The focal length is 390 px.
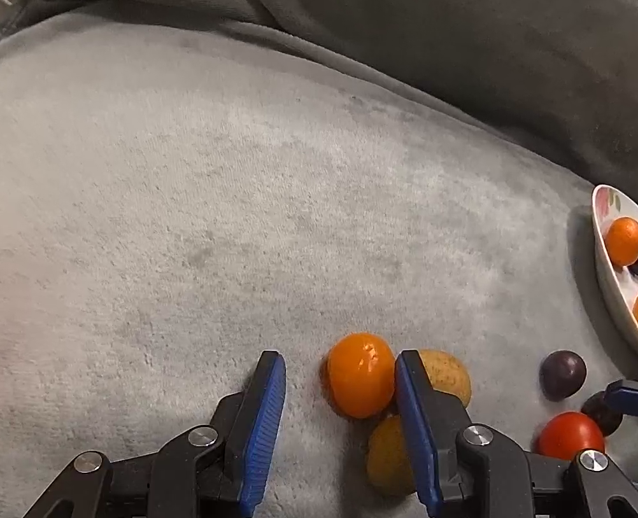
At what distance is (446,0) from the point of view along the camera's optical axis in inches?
7.89

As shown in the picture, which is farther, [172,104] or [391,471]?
[172,104]

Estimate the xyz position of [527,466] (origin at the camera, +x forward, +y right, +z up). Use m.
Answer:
(0.063, 0.041, -0.042)

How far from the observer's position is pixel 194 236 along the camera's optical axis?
0.460ft

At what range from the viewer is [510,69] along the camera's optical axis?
0.236m

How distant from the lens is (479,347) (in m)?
0.158

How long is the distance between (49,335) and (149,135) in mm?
97

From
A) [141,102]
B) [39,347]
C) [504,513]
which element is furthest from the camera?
[141,102]

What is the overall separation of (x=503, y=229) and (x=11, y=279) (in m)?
0.240

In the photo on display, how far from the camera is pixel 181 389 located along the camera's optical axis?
0.358 ft

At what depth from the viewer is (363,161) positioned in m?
0.196

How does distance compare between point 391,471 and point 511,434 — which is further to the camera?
point 511,434

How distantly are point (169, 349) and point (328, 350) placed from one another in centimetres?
5.4

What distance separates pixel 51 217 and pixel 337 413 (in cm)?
12.6

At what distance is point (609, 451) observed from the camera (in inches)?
5.80

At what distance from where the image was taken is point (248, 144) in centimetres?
17.5

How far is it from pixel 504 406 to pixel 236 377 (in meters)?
0.111

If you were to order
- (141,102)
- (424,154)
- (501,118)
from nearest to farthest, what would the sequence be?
1. (141,102)
2. (424,154)
3. (501,118)

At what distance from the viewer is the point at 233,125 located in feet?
0.586

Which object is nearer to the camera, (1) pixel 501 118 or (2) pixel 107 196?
(2) pixel 107 196

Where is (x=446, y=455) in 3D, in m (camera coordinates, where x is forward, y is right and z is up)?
(0.071, 0.026, -0.041)

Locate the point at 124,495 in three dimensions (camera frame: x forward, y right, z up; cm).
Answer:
(6.3, -4.1, -4.9)

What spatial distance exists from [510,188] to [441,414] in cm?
20.3
